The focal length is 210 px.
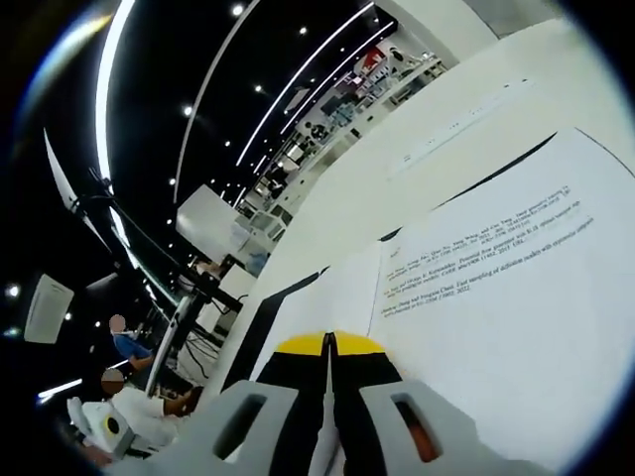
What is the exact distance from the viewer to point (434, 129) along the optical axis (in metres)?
0.26

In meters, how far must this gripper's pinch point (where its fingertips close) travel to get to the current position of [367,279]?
0.06

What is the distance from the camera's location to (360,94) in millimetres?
3697

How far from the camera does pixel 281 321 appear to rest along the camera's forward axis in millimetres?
250

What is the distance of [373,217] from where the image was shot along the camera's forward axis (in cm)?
24.3

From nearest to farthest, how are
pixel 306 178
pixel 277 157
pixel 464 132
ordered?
1. pixel 464 132
2. pixel 306 178
3. pixel 277 157

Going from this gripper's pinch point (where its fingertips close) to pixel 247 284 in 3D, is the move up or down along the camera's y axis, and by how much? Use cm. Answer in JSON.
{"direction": "down", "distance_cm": 34.0}

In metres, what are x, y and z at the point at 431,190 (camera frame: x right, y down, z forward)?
(0.101, -0.050, 0.179)

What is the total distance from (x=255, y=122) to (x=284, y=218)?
300.2 centimetres

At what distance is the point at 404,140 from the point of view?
343mm

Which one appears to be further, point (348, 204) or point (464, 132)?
point (348, 204)

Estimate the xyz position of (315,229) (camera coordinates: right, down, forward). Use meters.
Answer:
(-0.021, -0.026, 0.412)

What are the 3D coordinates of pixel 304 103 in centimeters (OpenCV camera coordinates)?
(-61.4, -398.8, 504.5)

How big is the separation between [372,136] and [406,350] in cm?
68.4

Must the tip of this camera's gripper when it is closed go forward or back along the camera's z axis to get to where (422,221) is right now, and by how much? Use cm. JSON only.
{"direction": "forward", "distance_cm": 2.1}

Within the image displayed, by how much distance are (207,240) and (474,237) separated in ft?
15.14

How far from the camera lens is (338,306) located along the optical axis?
0.17 meters

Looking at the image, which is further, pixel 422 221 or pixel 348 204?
pixel 348 204

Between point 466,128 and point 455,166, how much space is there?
81 millimetres

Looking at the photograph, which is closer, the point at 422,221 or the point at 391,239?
the point at 422,221

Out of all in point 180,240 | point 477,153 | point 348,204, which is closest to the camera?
point 477,153

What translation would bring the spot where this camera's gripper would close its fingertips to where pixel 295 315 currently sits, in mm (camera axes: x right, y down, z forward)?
(-39, 22, 103)

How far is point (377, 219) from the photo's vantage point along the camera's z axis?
0.758 ft

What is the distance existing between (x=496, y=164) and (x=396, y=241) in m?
0.11

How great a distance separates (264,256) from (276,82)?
12.513ft

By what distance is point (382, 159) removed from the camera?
14.49 inches

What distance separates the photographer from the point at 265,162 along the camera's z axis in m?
5.33
